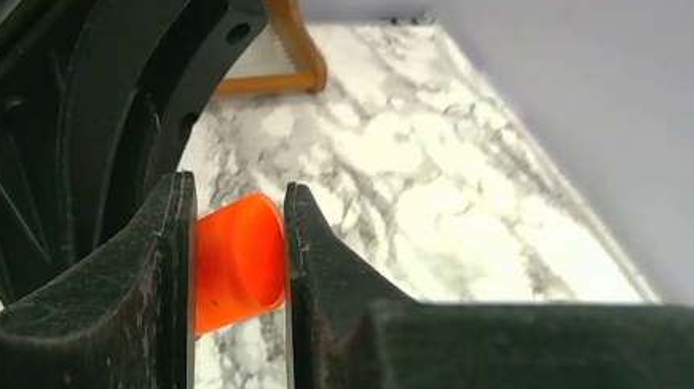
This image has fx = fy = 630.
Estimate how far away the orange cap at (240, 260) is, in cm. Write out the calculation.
Physical span: about 2.5 cm
Endpoints: (240, 200), (240, 321)
Span in the image = 321 - 200 = 121 px
Depth = focal length * physical span / span in the image = 630 * 2.5 / 121 = 13.0 cm
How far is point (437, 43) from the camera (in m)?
0.701
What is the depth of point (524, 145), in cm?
59.8
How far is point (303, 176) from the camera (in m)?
0.532
